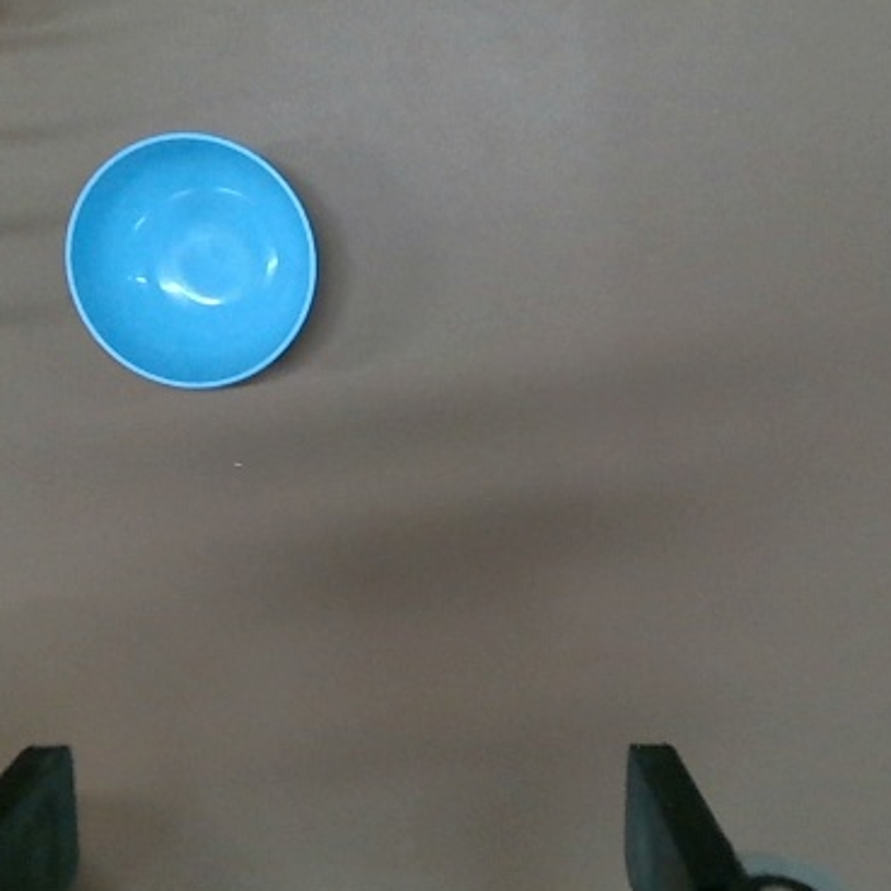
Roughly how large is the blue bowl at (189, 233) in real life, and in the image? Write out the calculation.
True span: about 13.6 cm
Edge pixels: (190, 134), (190, 387)
Apparent span = 387 - 134 = 253 px
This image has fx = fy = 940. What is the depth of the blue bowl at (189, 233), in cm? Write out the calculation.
Distance from the camera = focal length * true span / apparent span = 940 * 13.6 / 253 = 50.5 cm
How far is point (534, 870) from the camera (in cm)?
61.8
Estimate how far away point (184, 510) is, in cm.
57.7
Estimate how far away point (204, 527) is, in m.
0.58
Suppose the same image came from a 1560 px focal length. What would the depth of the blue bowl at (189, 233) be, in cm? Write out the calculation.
Distance from the camera = focal length * true span / apparent span = 1560 * 13.6 / 253 = 83.9 cm
